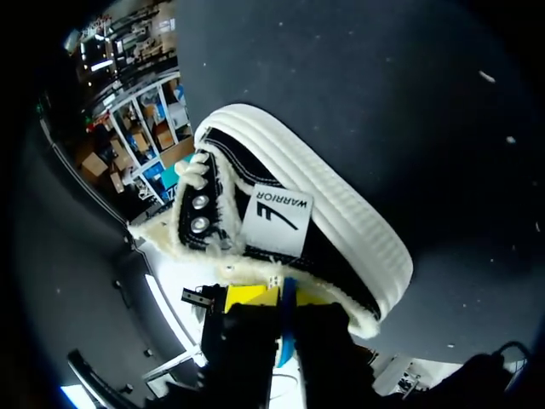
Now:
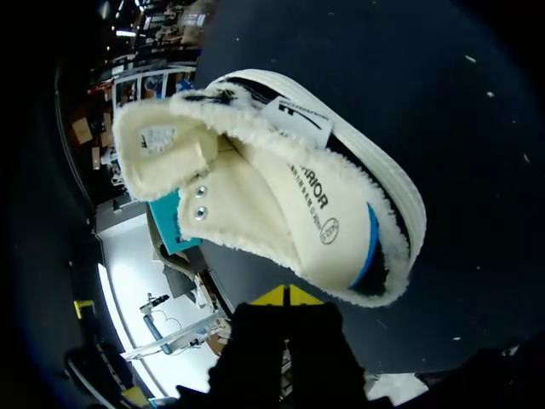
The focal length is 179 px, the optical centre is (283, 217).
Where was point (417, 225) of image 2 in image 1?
[387, 299]
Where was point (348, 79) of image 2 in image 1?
[327, 125]
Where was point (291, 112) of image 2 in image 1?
[269, 214]
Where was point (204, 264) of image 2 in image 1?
hidden
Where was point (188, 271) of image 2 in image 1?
hidden
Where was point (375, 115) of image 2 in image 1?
[361, 171]
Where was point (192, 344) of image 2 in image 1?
hidden
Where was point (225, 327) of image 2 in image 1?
hidden
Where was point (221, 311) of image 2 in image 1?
hidden
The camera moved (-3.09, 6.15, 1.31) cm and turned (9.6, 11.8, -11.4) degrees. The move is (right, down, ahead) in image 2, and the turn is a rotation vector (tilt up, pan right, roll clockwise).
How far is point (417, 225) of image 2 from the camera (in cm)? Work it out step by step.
Match in image 1: (387, 299)
Lens distortion: too large to triangulate
Depth ≈ 6.3 cm
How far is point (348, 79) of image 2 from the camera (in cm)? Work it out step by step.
Match in image 1: (327, 125)
Lens distortion: too large to triangulate
Depth ≈ 8.9 cm
